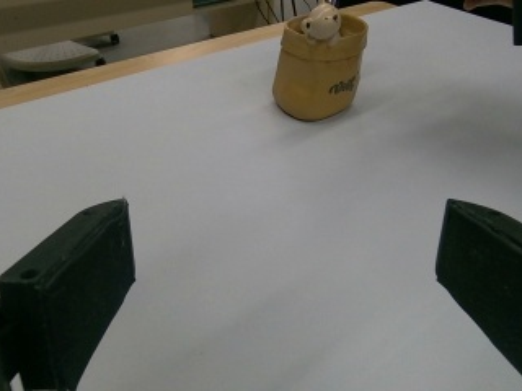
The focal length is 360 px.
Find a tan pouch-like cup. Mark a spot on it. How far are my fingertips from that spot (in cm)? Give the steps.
Where the fingertips would meet: at (278, 218), depth ≈ 11.4 cm
Tan pouch-like cup: at (318, 67), depth ≈ 30.7 cm
Forward = object depth - fingertip depth = 30.7 - 11.4 = 19.3 cm
Right of the fingertips ≈ 5.1 cm
Down from the fingertips ≈ -11.9 cm
Distance = √(forward² + right² + down²) = √(19.3² + 5.1² + (-11.9)²) = 23.2 cm
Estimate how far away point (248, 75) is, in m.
0.42
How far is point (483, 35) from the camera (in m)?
0.51
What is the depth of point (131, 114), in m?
0.36
